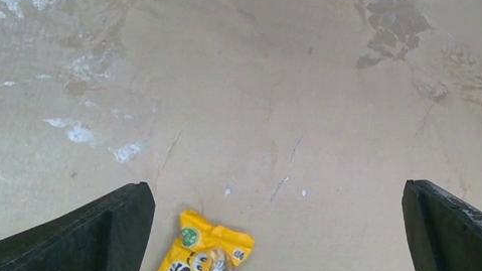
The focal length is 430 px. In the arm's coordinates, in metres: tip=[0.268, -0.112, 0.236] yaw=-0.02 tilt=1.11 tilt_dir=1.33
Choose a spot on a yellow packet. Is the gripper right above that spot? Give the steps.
Yellow packet: pixel (210, 249)
Going straight down, the gripper lands at: (175, 206)
Gap right in the picture ≈ 0.025 m
Gap up in the picture ≈ -0.033 m
Picture right, in the arm's axes = (cos(yaw), sin(yaw)) = (cos(-0.02), sin(-0.02)) = (1.000, -0.020)
Picture up, in the arm's axes = (-sin(yaw), cos(yaw)) = (0.020, 1.000)
Move = gap right × picture right + gap up × picture up = 0.025 × (1.000, -0.020) + (-0.033) × (0.020, 1.000) = (0.024, -0.034) m
Goal = tip + move = (0.268, -0.112) + (0.024, -0.034) = (0.292, -0.146) m
Length of the move = √(0.024² + (-0.034)²) = 0.042 m
Lined up (within 0.02 m)? 0.042 ≥ 0.02, so no
